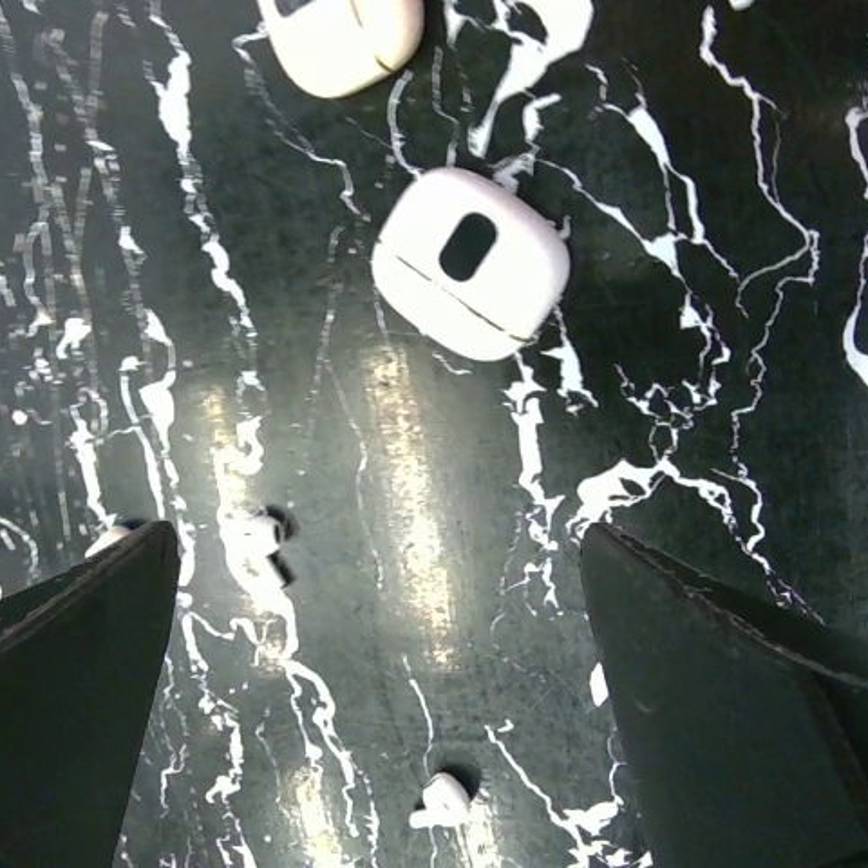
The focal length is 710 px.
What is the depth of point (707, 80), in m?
0.182
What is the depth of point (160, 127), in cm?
24.9
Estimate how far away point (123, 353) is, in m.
0.280
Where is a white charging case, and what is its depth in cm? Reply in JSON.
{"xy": [469, 263], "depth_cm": 19.4}
